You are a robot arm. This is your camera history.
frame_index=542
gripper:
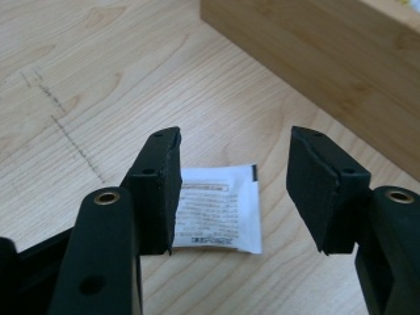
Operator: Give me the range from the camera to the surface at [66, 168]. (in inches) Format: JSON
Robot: {"result_in": 6.7}
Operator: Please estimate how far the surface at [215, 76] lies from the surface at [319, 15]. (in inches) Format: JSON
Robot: {"result_in": 3.1}
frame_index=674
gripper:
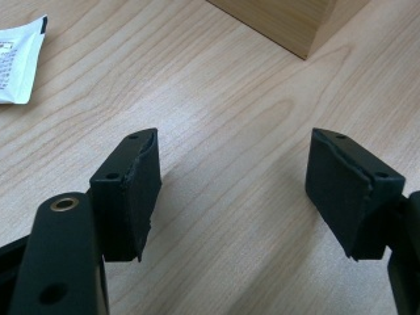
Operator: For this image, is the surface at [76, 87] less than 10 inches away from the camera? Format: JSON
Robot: {"result": true}
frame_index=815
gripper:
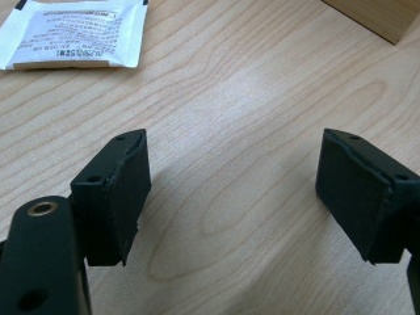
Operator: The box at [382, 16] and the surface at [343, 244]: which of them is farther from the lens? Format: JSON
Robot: {"result": "box at [382, 16]"}
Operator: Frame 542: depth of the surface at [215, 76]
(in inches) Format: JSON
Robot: {"result_in": 8.1}
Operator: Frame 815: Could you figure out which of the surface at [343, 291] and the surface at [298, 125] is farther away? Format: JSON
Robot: {"result": "surface at [298, 125]"}
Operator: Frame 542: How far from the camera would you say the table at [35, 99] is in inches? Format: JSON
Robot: {"result_in": 7.6}
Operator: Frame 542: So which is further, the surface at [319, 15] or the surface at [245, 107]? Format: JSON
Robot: {"result": "surface at [245, 107]"}
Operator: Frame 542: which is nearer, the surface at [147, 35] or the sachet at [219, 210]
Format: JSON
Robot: {"result": "sachet at [219, 210]"}
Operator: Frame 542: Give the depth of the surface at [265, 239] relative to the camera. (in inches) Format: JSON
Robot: {"result_in": 6.0}
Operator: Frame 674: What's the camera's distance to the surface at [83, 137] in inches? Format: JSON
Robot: {"result_in": 4.6}
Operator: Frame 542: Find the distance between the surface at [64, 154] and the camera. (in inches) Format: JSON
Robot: {"result_in": 6.9}
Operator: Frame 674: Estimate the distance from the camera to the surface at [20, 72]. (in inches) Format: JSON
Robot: {"result_in": 4.8}
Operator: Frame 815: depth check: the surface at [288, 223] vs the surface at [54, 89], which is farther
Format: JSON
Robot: {"result": "surface at [54, 89]"}
